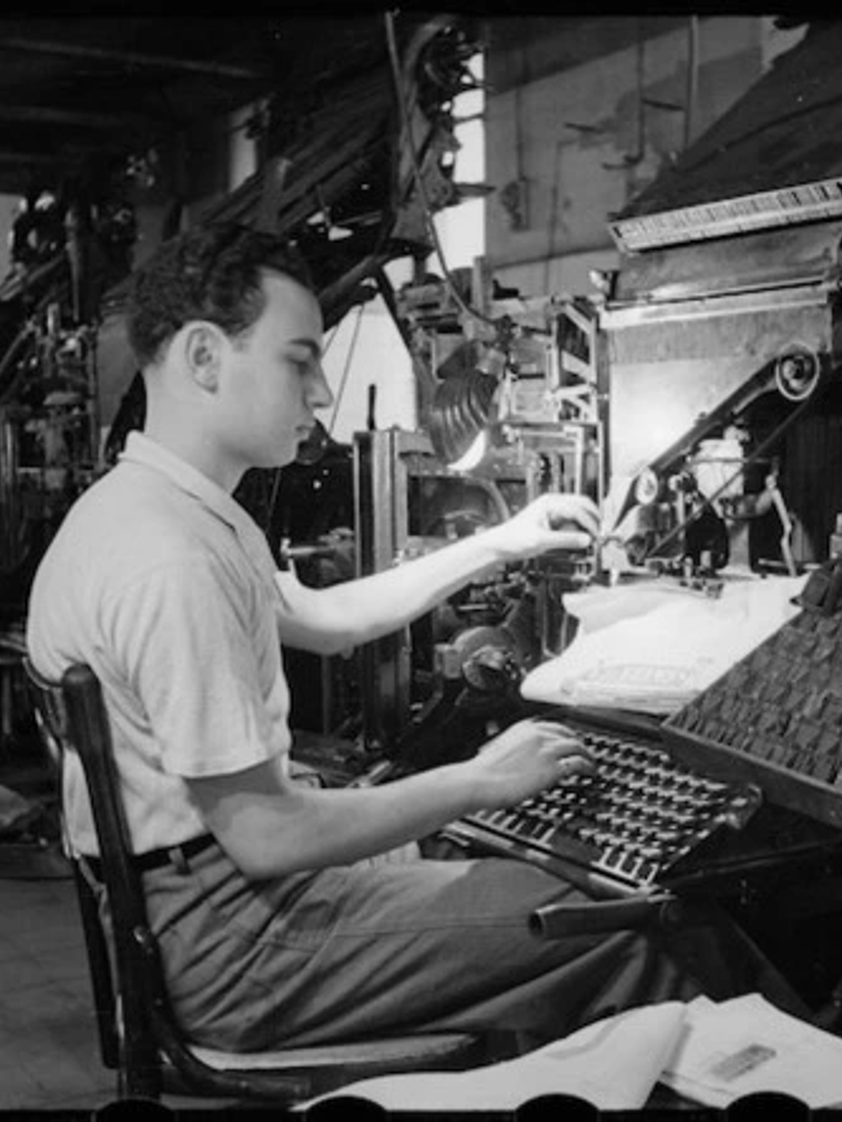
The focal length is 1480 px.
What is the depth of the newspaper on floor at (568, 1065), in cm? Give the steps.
Edges: (298, 1111), (687, 1010)
Physical span ≈ 41.3 cm
Span in pixels = √((687 − 298)² + (1111 − 1010)²) = 402 px
Distance = focal length × physical span / span in pixels = 1480 × 41.3 / 402 = 152.0 cm
